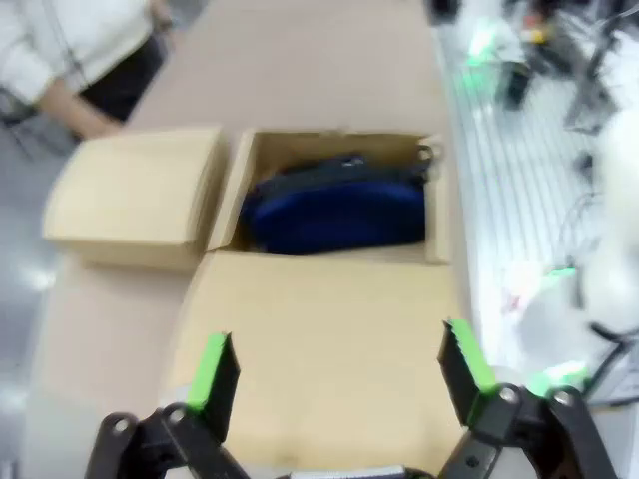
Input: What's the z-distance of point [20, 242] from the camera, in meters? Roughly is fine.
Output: about 1.43 meters
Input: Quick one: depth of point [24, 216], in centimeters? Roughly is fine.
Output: about 150 centimeters
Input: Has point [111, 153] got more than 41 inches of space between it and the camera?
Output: no
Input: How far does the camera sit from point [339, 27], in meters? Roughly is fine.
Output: about 0.72 meters
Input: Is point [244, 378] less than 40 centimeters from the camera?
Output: yes
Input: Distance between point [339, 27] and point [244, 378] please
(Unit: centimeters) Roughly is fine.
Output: about 75 centimeters
